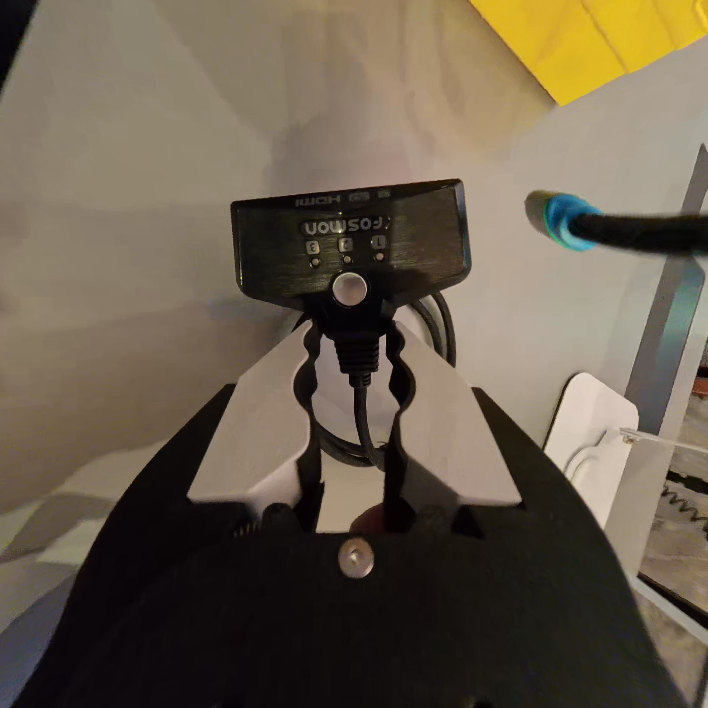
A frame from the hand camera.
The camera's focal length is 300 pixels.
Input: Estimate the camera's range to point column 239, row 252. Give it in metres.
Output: 0.123m
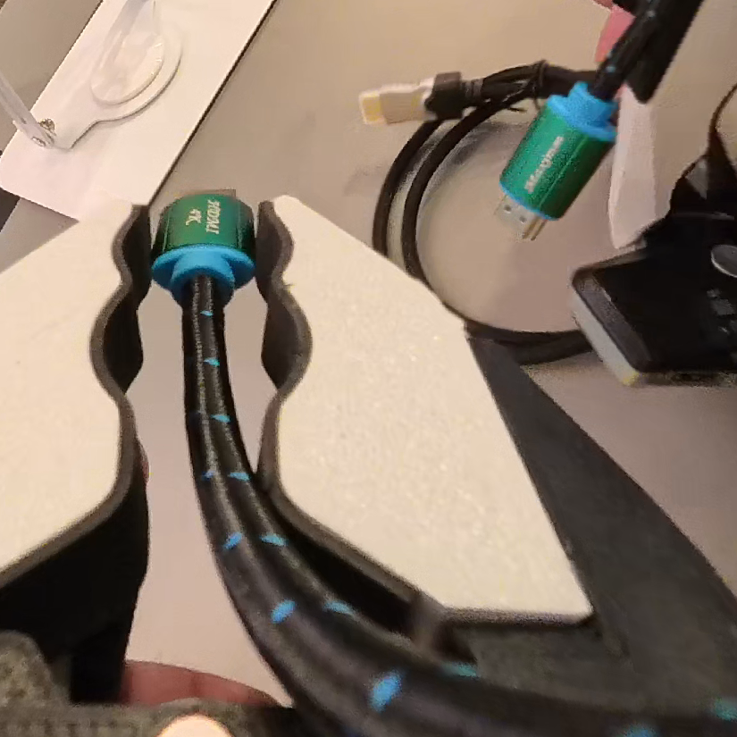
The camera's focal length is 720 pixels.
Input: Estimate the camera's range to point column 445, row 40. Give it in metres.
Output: 0.382m
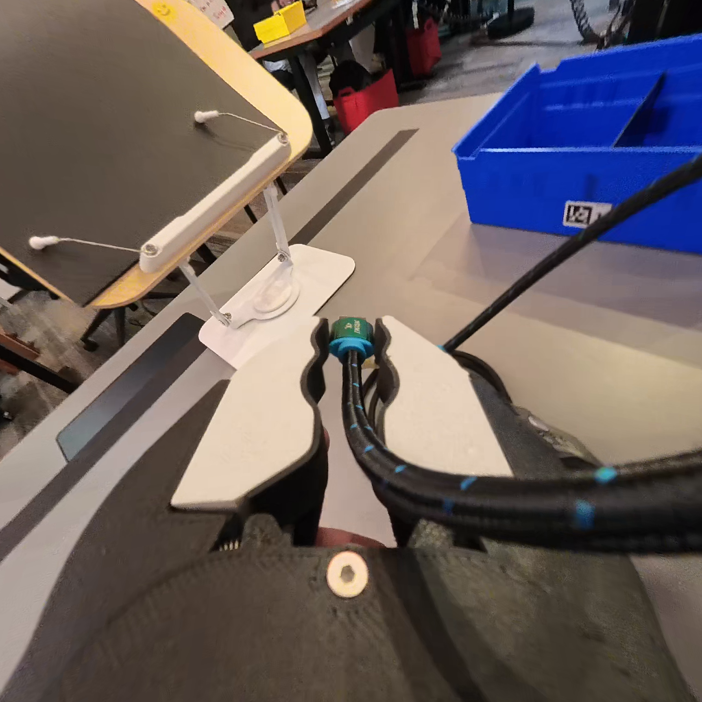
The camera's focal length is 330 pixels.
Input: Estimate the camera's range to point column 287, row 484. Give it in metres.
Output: 0.067m
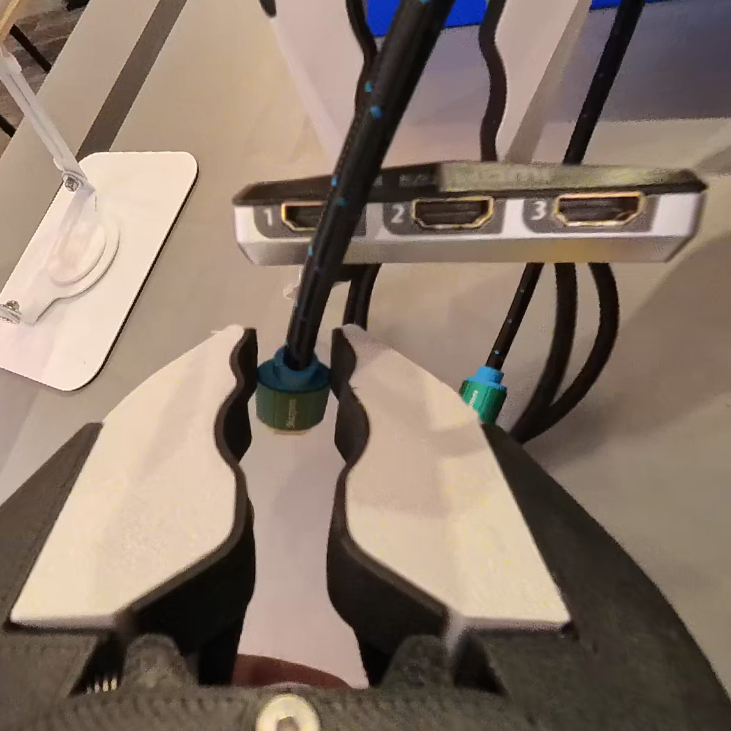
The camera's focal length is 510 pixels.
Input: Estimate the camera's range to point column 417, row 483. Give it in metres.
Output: 0.082m
